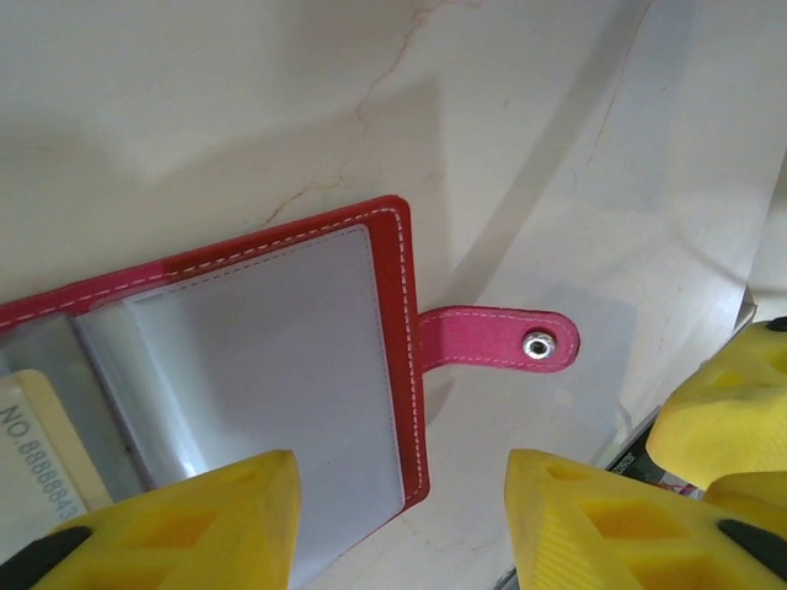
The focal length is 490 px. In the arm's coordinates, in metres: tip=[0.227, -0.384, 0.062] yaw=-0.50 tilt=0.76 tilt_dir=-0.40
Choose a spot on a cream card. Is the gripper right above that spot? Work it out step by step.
Cream card: at (31, 456)
Spot straight below the gripper: (300, 398)
Offset right in the picture ≈ -0.052 m
Offset up in the picture ≈ 0.015 m (measured parallel to the ground, though from here the point appears below the landing spot)
Picture right, in the arm's axes = (cos(yaw), sin(yaw)) = (cos(-0.50), sin(-0.50)) = (0.878, -0.479)
Picture up, in the arm's axes = (-sin(yaw), cos(yaw)) = (0.479, 0.878)
Move = offset right × picture right + offset up × picture up = -0.052 × (0.878, -0.479) + 0.015 × (0.479, 0.878) = (-0.038, 0.038) m
Target = tip + move = (0.227, -0.384) + (-0.038, 0.038) = (0.189, -0.346) m
Length of the move = √((-0.038)² + 0.038²) = 0.054 m
Lined up (within 0.02 m)? 0.054 ≥ 0.02, so no
